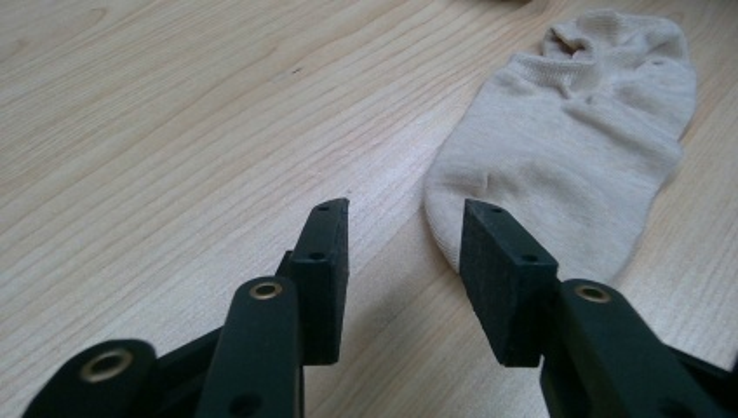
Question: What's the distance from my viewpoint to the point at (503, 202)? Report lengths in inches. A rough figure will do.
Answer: 6 in

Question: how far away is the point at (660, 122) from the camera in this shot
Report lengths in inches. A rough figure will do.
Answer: 7 in

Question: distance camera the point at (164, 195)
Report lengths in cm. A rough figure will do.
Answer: 15 cm

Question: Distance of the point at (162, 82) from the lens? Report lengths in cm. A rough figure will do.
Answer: 18 cm

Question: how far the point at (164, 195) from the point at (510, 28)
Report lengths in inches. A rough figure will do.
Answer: 8 in

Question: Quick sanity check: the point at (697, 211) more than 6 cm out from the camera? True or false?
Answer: true

